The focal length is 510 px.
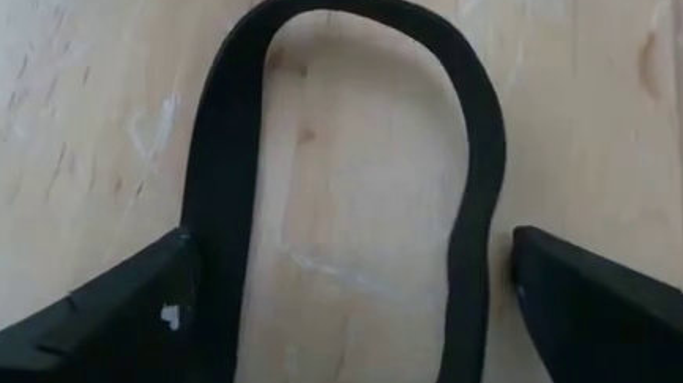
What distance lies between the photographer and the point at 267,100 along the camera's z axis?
0.116 metres

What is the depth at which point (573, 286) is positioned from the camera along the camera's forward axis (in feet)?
0.287

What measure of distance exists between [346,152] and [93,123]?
0.058 meters

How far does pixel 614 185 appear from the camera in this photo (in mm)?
115

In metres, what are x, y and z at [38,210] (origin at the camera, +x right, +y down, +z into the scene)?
(-0.066, 0.004, 0.108)

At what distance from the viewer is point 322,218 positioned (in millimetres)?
110

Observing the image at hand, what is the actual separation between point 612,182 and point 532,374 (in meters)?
0.045

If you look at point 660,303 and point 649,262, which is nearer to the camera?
point 660,303

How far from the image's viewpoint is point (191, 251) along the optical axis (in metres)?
0.098

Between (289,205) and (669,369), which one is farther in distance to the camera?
(289,205)

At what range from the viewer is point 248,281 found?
0.107 m

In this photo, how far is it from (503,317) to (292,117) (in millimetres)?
62

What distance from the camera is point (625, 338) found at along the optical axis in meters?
0.077

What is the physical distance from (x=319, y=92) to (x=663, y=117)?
7.9 cm

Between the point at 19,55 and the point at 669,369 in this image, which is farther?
the point at 19,55

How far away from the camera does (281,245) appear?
0.356ft

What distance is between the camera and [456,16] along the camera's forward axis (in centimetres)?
12.4

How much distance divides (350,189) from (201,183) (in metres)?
0.033

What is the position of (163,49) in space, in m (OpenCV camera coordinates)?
(-0.042, -0.034, 0.118)

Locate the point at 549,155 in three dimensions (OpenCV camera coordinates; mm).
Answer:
(46, -8, 116)

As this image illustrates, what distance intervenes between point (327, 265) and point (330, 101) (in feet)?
0.122
